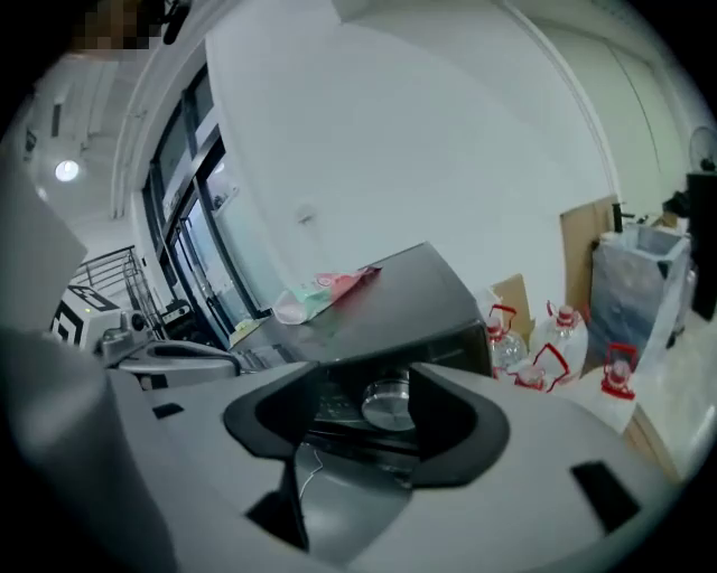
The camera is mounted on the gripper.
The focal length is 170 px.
Let me know the depth of the surface at (271, 199). (in m) Tell me briefly.
Answer: Looks like 0.917 m.
What's the range from the camera to the surface at (239, 234) (m)? Tell me briefly.
Answer: Its depth is about 1.480 m.
delta depth the surface at (317, 188) vs the surface at (475, 157) (m)? Tell me briefly.
Answer: By about 0.240 m.
I'd like to know which is nearer the camera: the surface at (270, 285) or the surface at (404, 253). Tell me briefly.
Answer: It looks like the surface at (404, 253) is nearer.
I'd like the distance from the camera to the surface at (454, 166). (in m) Tell me briefly.
Answer: Maybe 0.638 m.
Judging from the image, how far is the surface at (404, 253) from the surface at (475, 157) (m)? Tell me briefly.
Answer: 0.634 m
What's the length of the vector from the surface at (454, 166) to the surface at (271, 199) (m)? Tell me briefly.
Answer: I get 1.039 m.
